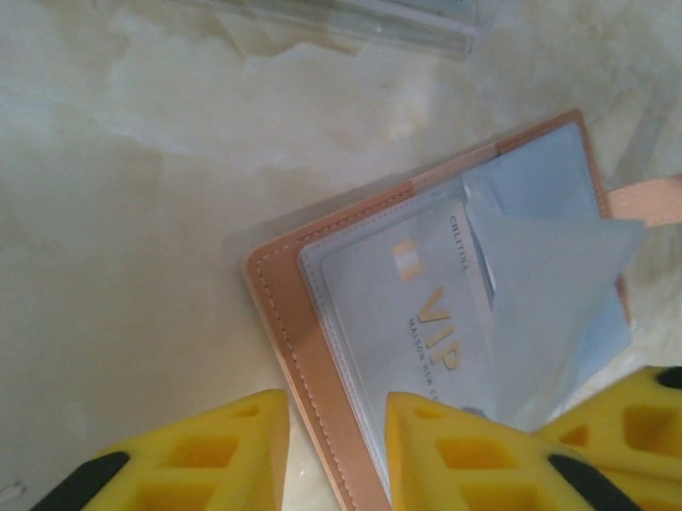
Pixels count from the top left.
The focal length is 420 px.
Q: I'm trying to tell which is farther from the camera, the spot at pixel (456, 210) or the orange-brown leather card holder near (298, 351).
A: the spot at pixel (456, 210)
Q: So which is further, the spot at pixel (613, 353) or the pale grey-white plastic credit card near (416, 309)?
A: the spot at pixel (613, 353)
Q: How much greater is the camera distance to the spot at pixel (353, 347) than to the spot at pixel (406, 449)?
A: approx. 1.8 inches
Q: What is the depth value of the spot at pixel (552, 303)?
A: approx. 6.1 inches
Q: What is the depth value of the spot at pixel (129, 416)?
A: approx. 3.7 inches
